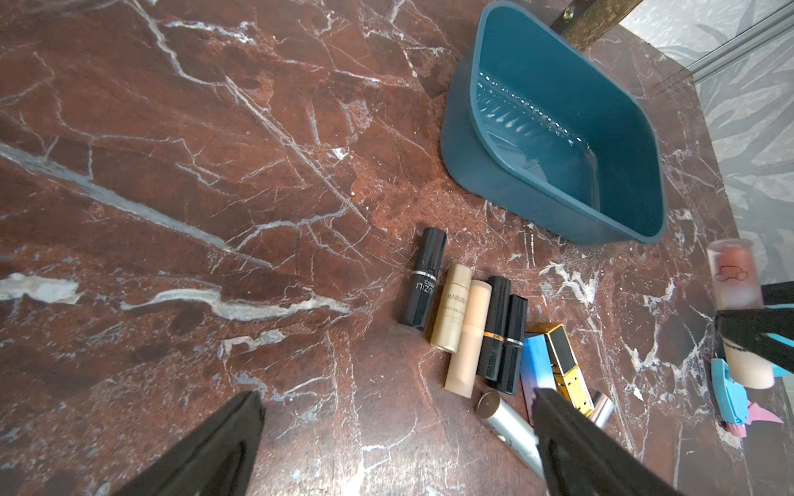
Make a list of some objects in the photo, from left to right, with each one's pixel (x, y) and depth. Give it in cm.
- black lipstick tube: [423, 279], 20.7 cm
- black lipstick tube: [491, 354], 21.9 cm
- silver metallic tube: [508, 425], 20.7 cm
- black lipstick tube: [508, 382], 21.9 cm
- blue plastic basket: [532, 128], 32.7 cm
- light blue box: [536, 370], 23.2 cm
- yellow and black box: [570, 383], 24.2 cm
- silver metallic tube: [604, 407], 25.0 cm

